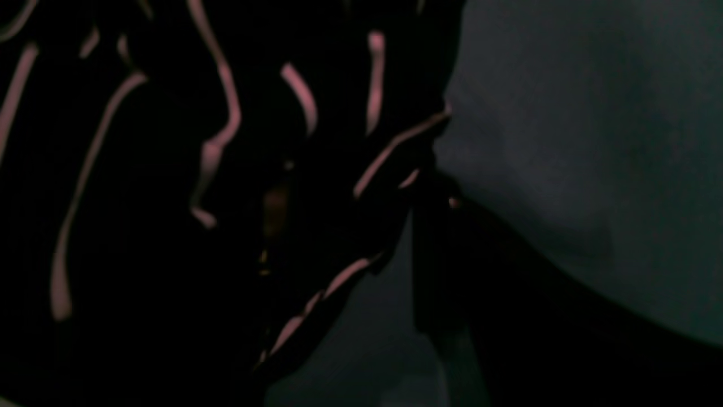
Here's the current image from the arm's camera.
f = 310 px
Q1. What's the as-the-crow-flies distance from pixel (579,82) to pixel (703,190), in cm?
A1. I'd say 5.2cm.

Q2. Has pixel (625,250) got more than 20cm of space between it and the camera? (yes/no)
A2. No.

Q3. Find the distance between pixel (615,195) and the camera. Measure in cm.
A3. It's about 9.8cm away.

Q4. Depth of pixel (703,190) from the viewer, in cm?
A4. I'd estimate 9.7cm.

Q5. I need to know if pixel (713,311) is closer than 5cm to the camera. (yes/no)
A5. No.

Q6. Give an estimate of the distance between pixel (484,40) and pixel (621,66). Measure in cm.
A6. About 4.6cm apart.

